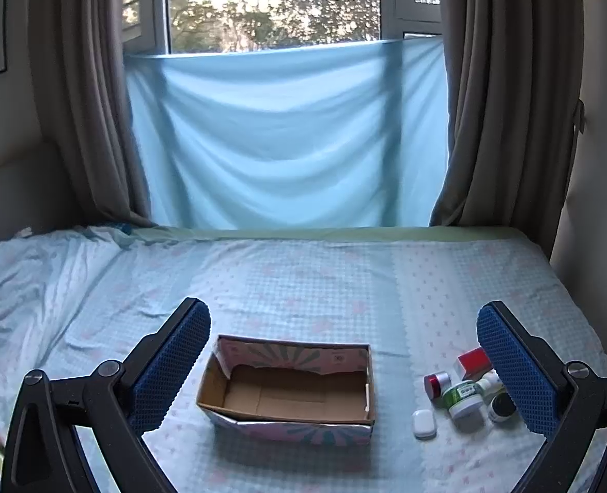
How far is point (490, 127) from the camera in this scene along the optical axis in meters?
0.76

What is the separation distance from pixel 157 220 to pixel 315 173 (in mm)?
818

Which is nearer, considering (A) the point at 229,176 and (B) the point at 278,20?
(B) the point at 278,20

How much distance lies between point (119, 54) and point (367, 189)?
1118 millimetres

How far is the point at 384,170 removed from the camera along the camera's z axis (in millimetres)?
1139

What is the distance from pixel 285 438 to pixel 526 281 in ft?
2.40

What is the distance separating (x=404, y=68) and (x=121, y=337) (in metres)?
1.20

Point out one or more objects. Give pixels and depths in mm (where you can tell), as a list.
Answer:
- crumpled duvet [9, 293]
- blue cloth [288, 143]: 1130 mm

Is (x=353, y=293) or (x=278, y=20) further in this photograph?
(x=278, y=20)

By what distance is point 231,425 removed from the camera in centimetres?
49.5

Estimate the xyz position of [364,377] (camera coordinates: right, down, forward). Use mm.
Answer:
(119, 273, 610)

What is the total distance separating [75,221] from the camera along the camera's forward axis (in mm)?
1168

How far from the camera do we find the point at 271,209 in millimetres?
1293

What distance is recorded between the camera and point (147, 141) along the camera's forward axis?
1.20 meters

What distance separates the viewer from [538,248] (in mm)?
846

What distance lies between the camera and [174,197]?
1344 millimetres

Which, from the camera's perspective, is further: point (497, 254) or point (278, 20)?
point (278, 20)

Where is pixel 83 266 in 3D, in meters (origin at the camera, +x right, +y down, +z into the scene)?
(-0.743, 0.090, 0.883)
